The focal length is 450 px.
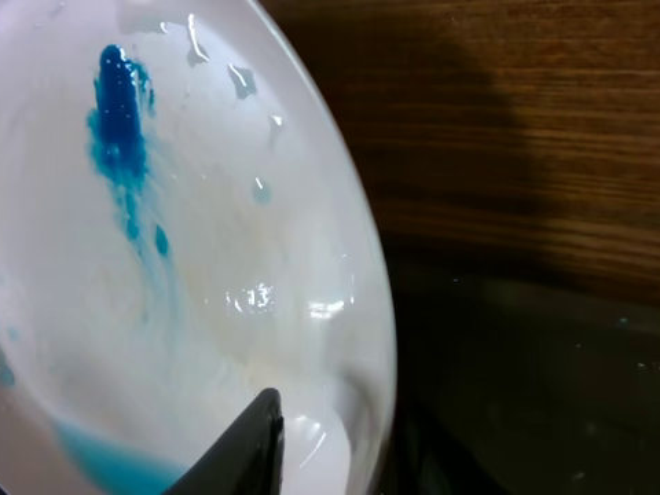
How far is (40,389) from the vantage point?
0.154 meters

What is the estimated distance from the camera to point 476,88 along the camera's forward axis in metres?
0.103

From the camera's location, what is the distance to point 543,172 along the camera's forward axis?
9.9cm

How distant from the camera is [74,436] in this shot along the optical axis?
150 millimetres

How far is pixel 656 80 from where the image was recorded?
0.089m

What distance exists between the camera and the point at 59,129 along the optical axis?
0.126m

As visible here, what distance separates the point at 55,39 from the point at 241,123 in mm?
62

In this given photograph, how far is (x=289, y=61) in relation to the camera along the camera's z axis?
0.094 m

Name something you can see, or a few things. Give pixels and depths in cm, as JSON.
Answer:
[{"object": "plate", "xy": [110, 275], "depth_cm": 13.1}]

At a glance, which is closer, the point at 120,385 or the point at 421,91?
the point at 421,91

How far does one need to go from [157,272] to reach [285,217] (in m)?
0.044

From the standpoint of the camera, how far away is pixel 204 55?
0.323ft

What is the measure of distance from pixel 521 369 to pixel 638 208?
44mm

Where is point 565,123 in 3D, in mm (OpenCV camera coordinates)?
(52, -27, 96)

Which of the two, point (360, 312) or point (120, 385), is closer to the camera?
point (360, 312)

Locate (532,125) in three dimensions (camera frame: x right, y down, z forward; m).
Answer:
(0.046, -0.027, 0.099)

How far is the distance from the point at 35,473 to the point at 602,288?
7.20 inches
